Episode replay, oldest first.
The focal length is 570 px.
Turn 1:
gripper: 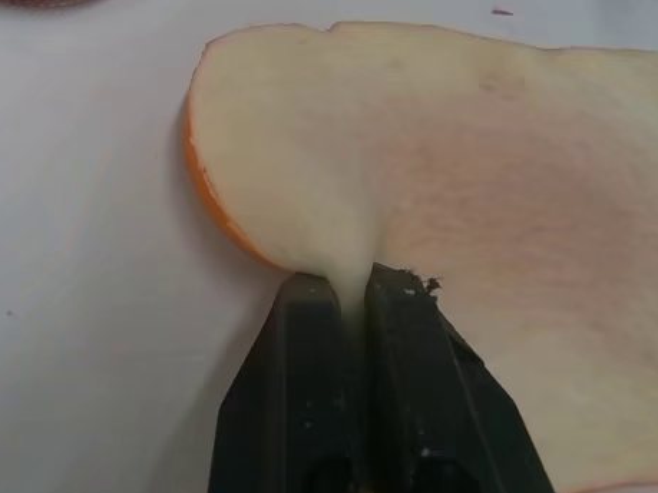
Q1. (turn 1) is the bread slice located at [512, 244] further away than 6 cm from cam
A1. Yes.

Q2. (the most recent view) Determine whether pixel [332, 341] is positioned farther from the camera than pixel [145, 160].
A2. No.

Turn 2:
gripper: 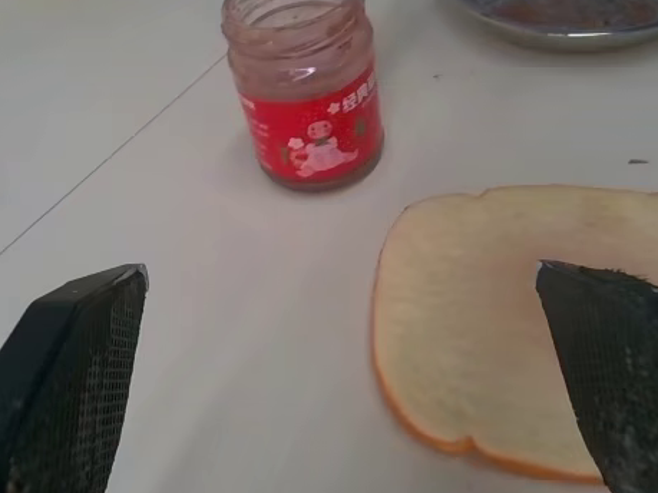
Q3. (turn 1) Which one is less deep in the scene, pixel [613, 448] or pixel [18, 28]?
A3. Pixel [613, 448].

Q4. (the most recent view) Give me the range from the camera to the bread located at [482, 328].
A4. 18.1 cm.

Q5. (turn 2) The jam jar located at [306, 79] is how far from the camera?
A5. 20.1 cm.

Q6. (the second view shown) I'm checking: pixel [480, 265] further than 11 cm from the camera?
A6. Yes.

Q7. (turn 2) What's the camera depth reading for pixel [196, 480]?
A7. 17.4 cm.

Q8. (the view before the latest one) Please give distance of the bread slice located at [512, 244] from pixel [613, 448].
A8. 3.9 cm.

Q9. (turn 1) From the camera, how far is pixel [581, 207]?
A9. 11.9 cm.

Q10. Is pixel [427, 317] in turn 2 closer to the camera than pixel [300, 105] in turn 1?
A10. No.

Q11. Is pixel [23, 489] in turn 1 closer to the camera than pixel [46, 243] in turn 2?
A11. Yes.

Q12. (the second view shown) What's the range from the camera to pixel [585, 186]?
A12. 22.7 cm.

